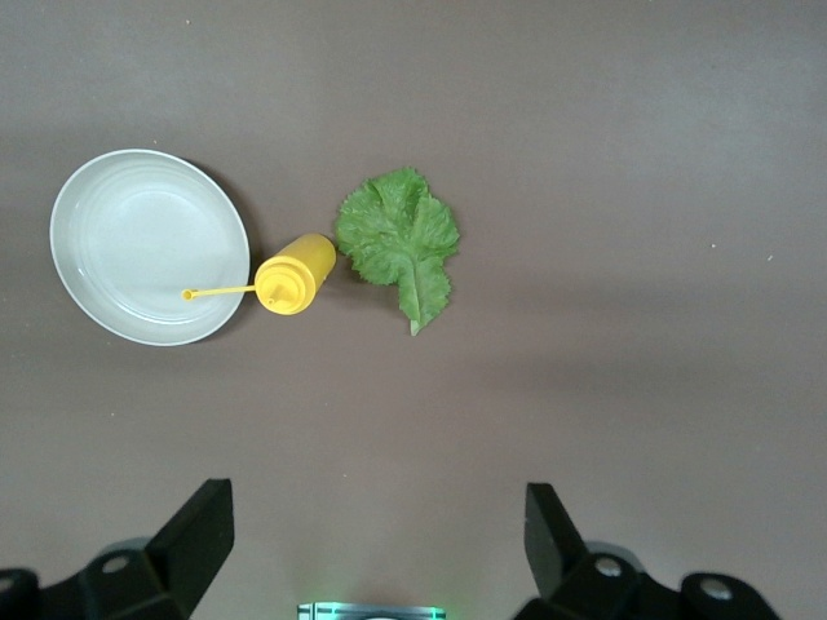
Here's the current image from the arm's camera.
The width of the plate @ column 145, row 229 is 19.3cm.
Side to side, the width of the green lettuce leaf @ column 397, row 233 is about 14.2cm.
